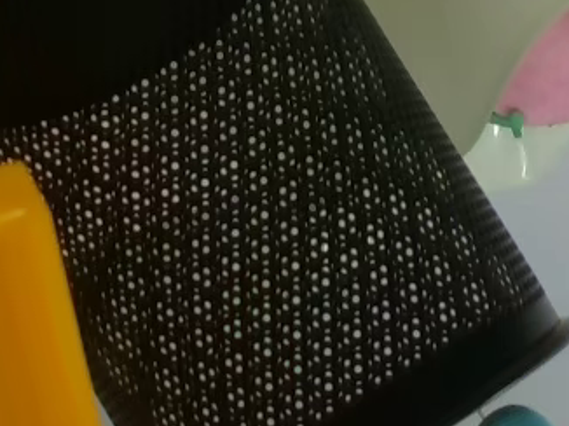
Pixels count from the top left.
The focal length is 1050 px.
further back: the point at (178, 323) or the point at (30, 281) ... the point at (178, 323)
measured depth of the point at (39, 391) ... 10 cm
the point at (187, 48) camera depth ... 17 cm
the point at (283, 217) camera range ... 16 cm
the point at (91, 173) observed depth ... 17 cm
